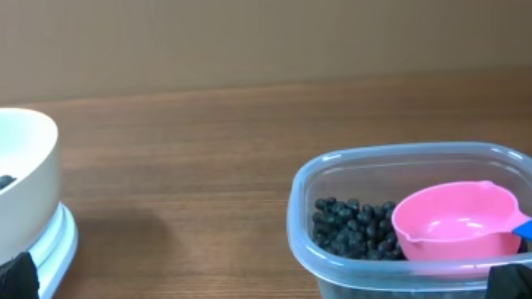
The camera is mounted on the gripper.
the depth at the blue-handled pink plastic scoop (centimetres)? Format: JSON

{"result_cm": 29.4}

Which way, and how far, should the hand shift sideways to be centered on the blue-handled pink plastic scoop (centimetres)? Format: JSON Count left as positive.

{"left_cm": -11.8}

